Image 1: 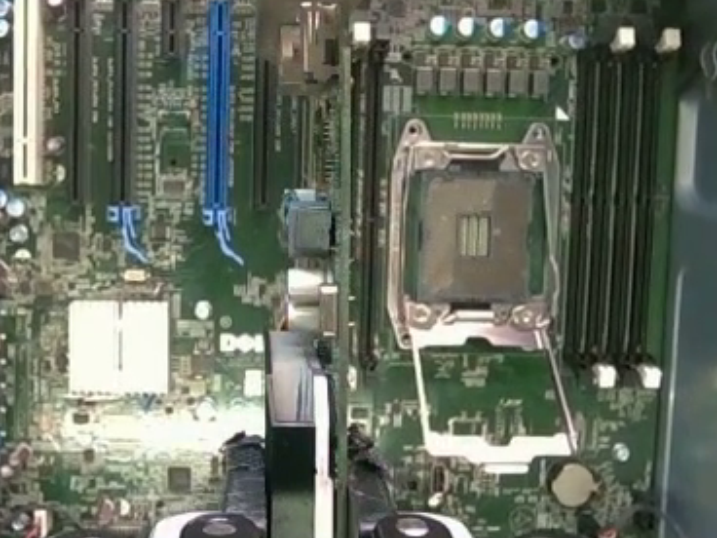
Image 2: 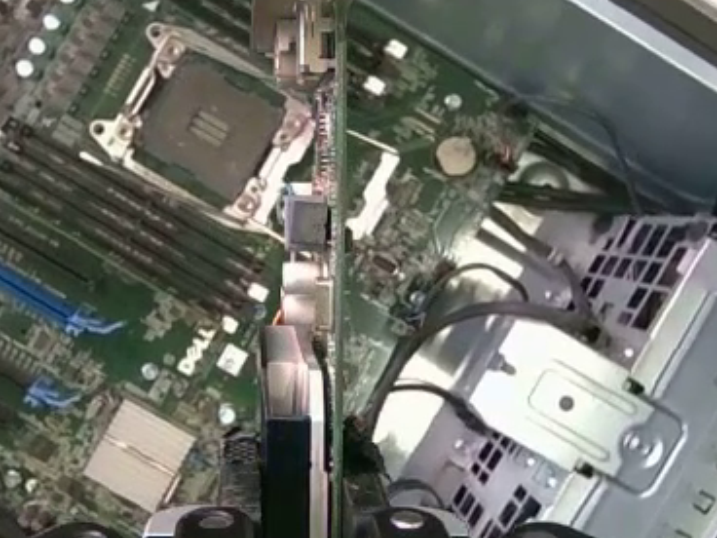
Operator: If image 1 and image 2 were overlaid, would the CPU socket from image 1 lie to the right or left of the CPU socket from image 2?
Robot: right
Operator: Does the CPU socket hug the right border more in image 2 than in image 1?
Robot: no
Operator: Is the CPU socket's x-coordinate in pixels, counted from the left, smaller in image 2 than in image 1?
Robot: yes
